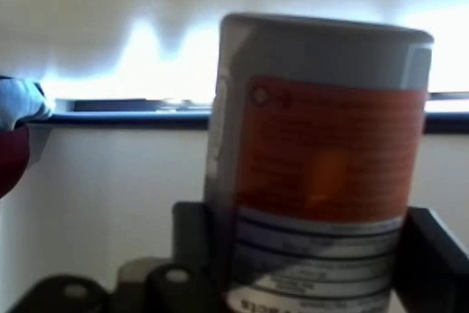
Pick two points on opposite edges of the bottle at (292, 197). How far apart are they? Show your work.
Real span ≈ 4.7 cm
Opposite edges: (205, 187), (407, 211)
Span in the image = sqrt((407 - 205)^2 + (211 - 187)^2) = 203 px
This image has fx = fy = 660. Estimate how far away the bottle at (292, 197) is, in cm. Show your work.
Depth = focal length * real span / span in the image = 660 * 4.7 / 203 = 15.3 cm
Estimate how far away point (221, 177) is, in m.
0.157
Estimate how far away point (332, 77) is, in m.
0.141
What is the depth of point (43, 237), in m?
0.870
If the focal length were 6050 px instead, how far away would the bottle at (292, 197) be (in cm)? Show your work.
Depth = focal length * real span / span in the image = 6050 * 4.7 / 203 = 140.1 cm
